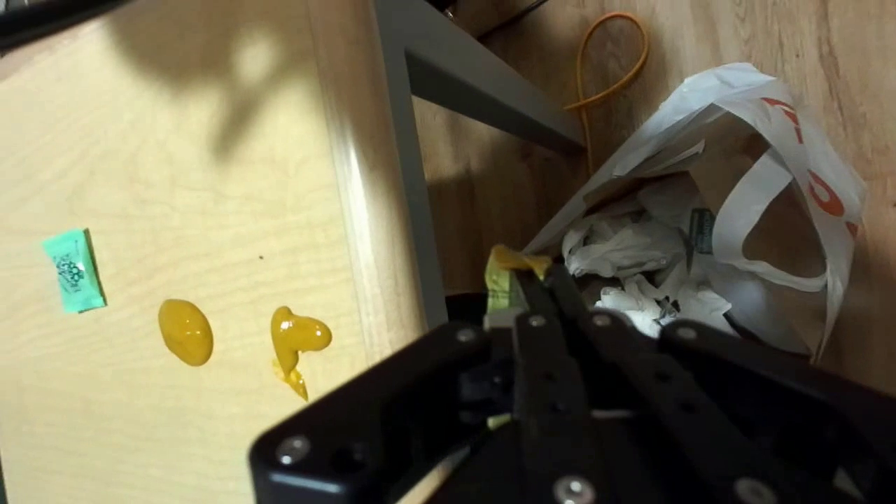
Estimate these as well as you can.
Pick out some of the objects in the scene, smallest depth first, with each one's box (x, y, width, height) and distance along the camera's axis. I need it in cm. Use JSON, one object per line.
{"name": "yellow mustard blob", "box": [271, 307, 61, 93], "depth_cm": 28.6}
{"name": "yellow mustard blob", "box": [158, 299, 56, 67], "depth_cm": 32.6}
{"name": "green candy packet", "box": [43, 230, 63, 83], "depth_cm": 36.1}
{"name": "white plastic bag", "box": [525, 63, 340, 290], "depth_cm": 45.1}
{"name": "crumpled white tissue", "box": [595, 260, 141, 78], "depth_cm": 57.9}

